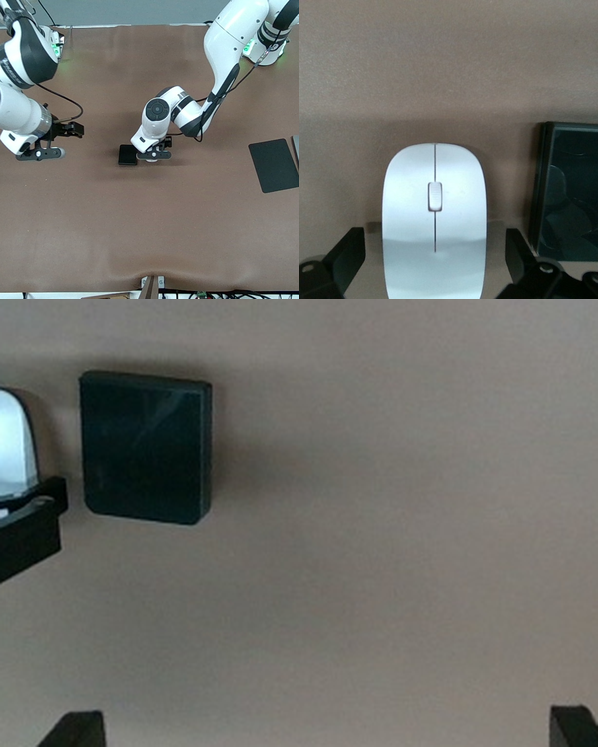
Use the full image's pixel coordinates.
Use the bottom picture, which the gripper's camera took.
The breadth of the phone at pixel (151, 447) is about 74 mm.
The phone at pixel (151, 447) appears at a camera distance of 417 mm.
